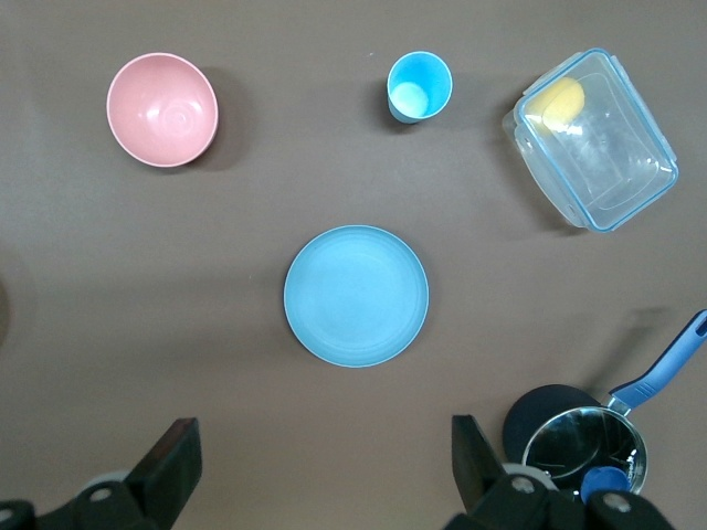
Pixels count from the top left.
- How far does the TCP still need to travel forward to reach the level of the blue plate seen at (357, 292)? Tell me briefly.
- 44.5 centimeters in the pointing direction.
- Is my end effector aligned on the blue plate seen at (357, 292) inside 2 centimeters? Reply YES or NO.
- NO.
